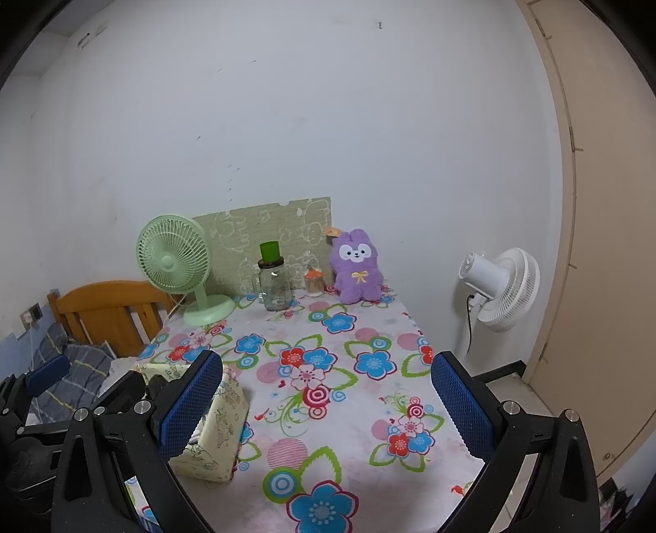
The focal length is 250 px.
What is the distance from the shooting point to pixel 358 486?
23.7cm

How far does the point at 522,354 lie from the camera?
1.073 m

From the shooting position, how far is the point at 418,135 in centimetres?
66.7

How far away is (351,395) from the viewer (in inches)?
15.43

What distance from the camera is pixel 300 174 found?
27.69 inches

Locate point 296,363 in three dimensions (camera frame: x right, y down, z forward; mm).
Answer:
(-58, 165, 484)

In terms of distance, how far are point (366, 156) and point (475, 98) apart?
19.70 inches

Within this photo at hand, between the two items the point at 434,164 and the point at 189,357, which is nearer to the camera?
the point at 189,357

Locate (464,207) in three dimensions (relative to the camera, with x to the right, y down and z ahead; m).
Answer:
(0.486, -0.256, 0.763)

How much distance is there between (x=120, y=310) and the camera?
78.6 cm

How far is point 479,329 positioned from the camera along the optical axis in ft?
3.224

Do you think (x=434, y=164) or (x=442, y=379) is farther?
(x=434, y=164)

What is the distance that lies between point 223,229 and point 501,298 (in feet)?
2.974

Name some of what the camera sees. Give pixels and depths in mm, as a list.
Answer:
- box (222,427): 264 mm

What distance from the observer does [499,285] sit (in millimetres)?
658

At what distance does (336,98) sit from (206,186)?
48.4cm

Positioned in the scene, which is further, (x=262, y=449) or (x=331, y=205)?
(x=331, y=205)

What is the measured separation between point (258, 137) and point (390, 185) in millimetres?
432
